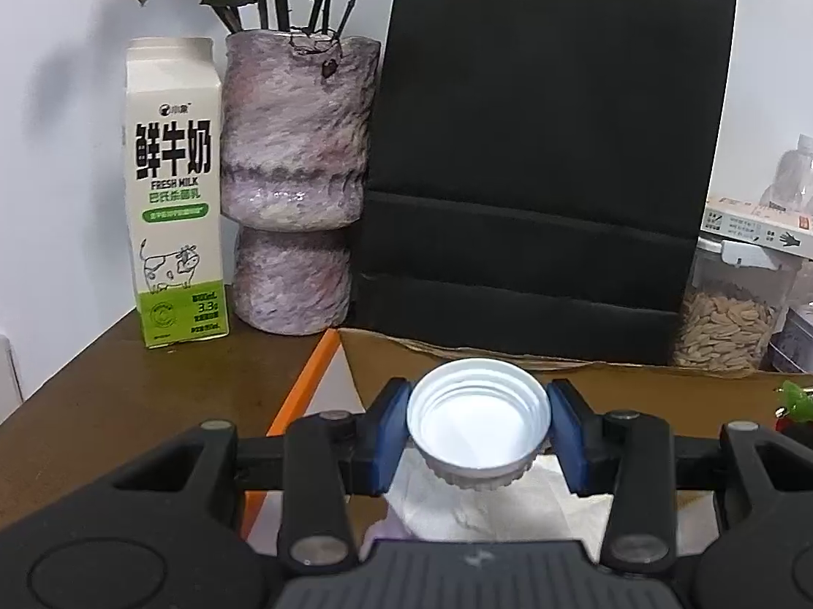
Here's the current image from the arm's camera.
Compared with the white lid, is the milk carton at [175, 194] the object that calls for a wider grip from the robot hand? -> Yes
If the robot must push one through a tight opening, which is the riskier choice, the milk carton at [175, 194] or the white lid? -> The milk carton
